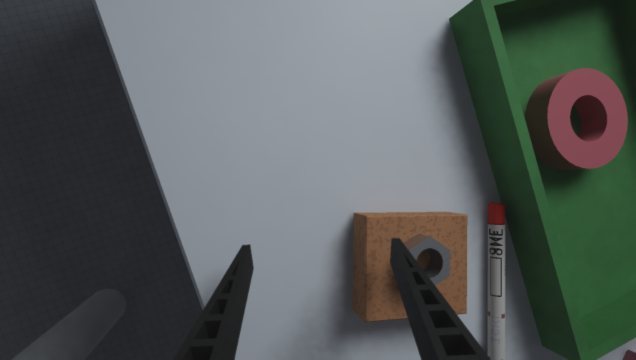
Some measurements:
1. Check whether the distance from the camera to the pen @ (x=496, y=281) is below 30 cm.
Yes
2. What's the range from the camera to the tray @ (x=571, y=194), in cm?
About 26.2 cm from the camera.
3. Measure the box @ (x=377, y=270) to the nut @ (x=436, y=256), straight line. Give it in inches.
The distance is about 1.4 in.
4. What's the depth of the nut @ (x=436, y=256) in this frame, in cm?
20.5 cm from the camera.
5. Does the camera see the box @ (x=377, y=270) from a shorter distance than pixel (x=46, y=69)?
Yes
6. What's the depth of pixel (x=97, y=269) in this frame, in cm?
The camera is 91.7 cm from pixel (x=97, y=269).
